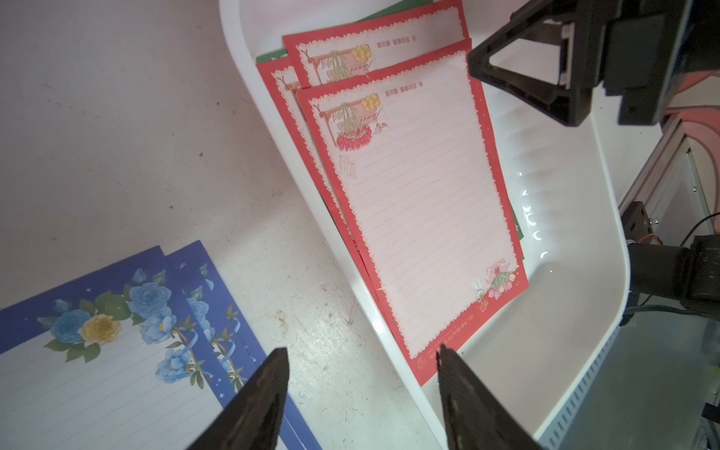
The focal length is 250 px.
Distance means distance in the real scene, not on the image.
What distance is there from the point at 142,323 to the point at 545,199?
35.9 cm

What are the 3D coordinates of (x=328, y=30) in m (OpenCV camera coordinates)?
(-0.025, -0.136, 0.191)

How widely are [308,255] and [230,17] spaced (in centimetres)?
14.0

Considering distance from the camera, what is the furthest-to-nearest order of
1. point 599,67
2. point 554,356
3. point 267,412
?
point 554,356
point 599,67
point 267,412

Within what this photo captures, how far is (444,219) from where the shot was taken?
240mm

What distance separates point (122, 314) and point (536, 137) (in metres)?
0.357

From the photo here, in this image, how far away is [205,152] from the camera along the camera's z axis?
0.549 ft

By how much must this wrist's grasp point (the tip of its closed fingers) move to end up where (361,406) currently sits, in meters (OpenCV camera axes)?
(0.000, 0.098, 0.120)

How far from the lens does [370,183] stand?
21.0 centimetres

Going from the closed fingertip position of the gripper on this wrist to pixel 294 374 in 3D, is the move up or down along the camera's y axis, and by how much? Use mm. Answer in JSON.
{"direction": "down", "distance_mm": 60}

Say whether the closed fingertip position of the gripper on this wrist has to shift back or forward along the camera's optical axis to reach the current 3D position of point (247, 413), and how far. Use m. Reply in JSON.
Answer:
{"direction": "back", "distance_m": 0.032}

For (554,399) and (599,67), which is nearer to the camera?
(599,67)

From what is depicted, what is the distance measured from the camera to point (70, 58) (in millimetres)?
143

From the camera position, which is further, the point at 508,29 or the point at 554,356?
the point at 554,356

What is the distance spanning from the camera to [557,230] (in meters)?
0.272

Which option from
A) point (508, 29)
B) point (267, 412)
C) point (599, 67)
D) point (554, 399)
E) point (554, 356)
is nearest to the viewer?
point (267, 412)

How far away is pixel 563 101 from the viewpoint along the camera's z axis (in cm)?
15.7

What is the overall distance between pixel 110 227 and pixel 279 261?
10.0 cm

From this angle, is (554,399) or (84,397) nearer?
(84,397)

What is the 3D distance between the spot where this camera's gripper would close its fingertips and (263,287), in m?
0.113

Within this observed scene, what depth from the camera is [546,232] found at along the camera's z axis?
0.920ft

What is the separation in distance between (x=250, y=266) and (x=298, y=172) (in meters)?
0.090

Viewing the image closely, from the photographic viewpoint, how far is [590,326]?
0.237m

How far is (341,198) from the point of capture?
201 millimetres

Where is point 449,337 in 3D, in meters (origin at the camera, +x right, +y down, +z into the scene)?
(0.086, 0.106, 0.245)

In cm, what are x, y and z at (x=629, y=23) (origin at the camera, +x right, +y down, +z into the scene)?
(12.5, -8.7, 11.7)

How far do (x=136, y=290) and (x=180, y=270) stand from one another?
0.98 inches
